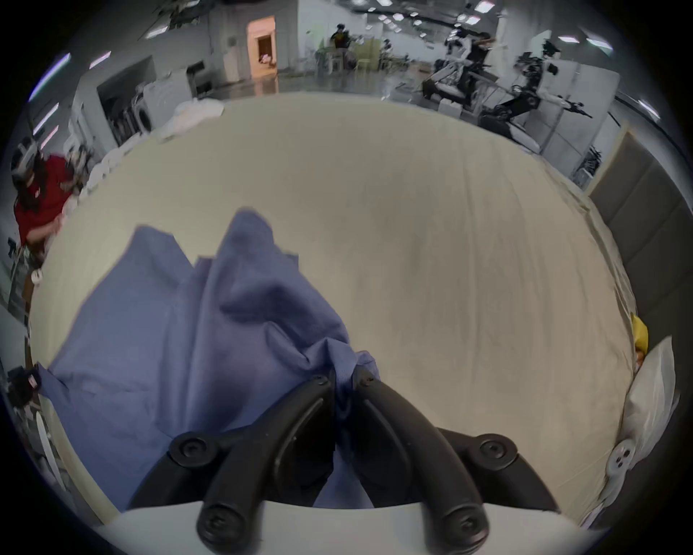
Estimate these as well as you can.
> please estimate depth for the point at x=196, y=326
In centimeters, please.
11.7
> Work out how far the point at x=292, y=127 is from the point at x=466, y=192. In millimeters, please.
309
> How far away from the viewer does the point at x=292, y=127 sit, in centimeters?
29.7
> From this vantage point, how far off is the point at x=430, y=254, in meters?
0.169
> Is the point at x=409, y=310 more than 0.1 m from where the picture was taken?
yes
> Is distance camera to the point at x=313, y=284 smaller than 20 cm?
yes
